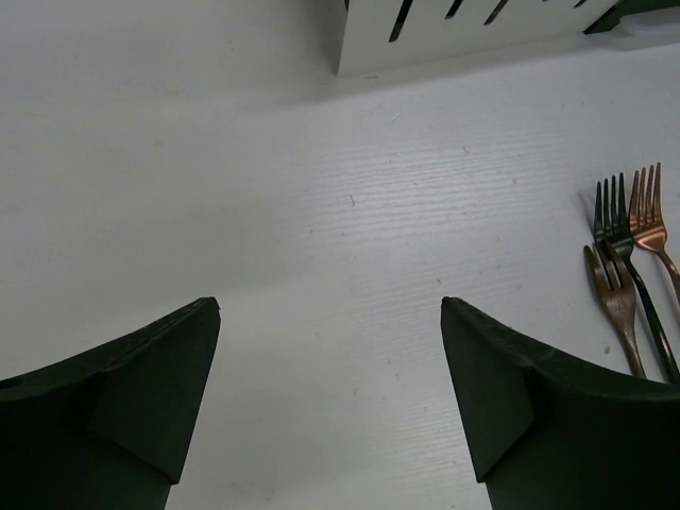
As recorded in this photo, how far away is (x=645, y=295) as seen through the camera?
28.7cm

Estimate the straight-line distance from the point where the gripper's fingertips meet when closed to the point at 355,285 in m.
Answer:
0.13

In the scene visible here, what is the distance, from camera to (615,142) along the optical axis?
30.0 cm

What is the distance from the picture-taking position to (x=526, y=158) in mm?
293

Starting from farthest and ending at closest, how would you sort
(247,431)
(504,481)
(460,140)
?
(460,140) → (247,431) → (504,481)

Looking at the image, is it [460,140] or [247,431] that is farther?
[460,140]

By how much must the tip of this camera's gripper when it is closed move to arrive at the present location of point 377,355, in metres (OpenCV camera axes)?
(0.029, 0.047, 0.128)

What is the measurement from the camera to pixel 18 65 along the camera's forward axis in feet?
0.88

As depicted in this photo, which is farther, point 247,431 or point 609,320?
point 609,320

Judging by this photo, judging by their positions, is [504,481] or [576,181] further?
[576,181]

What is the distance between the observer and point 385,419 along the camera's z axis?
0.28m

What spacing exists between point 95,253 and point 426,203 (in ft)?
0.72

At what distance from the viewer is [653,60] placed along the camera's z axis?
1.002 feet

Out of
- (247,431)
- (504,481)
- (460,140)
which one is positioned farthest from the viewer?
(460,140)

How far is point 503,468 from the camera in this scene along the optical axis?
93 mm

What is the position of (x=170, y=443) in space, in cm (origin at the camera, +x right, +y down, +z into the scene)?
(-4.6, 4.9, 11.0)

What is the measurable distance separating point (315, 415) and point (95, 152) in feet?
0.73

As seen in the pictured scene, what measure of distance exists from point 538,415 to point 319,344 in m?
0.21

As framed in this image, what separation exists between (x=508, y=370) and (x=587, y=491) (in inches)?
1.06

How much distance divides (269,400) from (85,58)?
0.836ft

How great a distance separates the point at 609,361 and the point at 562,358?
0.25 metres

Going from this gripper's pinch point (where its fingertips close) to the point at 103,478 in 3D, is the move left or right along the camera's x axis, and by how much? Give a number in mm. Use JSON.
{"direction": "left", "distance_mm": 41}

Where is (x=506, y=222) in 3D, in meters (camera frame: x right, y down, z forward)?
(0.114, -0.027, 0.290)

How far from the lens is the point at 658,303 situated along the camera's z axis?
0.971 feet

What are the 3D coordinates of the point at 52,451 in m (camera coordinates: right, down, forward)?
(-0.047, 0.031, 0.066)

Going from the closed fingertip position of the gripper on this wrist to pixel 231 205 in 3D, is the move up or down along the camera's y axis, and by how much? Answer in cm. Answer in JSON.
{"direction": "up", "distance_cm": 5.3}

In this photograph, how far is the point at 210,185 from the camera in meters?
0.27
